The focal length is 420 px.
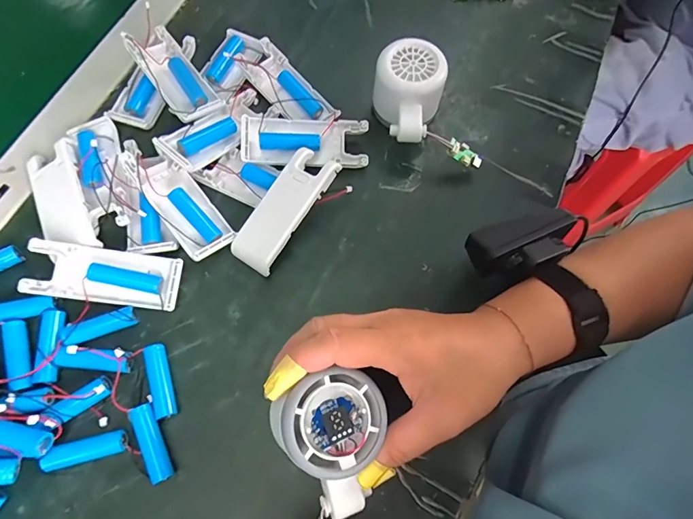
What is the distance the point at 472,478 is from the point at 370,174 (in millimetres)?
243

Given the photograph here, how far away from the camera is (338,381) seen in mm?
235

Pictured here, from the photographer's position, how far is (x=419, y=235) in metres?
0.344

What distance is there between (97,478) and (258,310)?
0.151 metres

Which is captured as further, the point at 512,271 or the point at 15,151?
the point at 15,151

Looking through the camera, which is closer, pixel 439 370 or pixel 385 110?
pixel 439 370

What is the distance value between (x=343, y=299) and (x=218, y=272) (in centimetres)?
10.1

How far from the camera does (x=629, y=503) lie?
0.708ft

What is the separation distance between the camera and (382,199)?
356 mm

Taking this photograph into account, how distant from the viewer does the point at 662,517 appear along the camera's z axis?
20.3 cm

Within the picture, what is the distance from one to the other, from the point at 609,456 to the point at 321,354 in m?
0.170

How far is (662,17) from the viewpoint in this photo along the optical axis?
614 mm

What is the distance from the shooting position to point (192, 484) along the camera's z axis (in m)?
0.278

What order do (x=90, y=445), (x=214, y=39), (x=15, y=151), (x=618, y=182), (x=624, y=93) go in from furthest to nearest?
(x=618, y=182) > (x=624, y=93) > (x=214, y=39) > (x=15, y=151) > (x=90, y=445)

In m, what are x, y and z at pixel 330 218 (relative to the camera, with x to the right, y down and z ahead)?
(-0.013, -0.034, 0.342)

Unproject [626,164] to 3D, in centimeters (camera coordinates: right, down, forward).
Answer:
(50.2, -17.1, 74.4)

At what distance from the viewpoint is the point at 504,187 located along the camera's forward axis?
1.191 ft

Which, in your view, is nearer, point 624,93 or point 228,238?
point 228,238

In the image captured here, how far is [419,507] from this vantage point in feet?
0.905

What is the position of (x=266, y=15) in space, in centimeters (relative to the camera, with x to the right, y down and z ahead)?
(-8.0, -24.7, 42.1)

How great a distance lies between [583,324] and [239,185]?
0.275 meters

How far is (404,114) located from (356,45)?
0.415ft

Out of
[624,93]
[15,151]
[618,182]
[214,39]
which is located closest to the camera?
[15,151]
